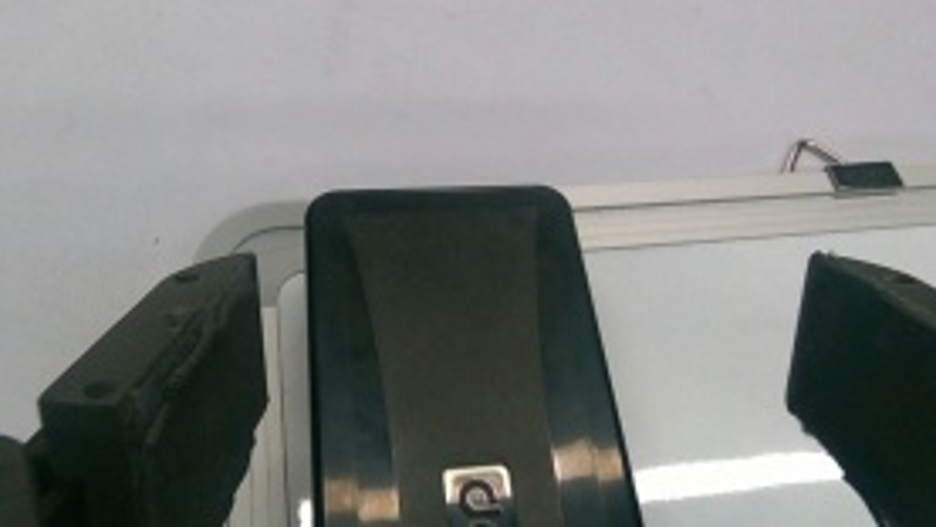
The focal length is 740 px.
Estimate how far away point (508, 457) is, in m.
0.113
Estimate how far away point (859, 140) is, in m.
0.208
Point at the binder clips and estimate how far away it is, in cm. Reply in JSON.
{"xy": [863, 177], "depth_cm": 18.2}
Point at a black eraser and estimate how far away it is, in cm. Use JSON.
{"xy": [471, 440], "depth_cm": 11.4}
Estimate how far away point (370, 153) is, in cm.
18.8
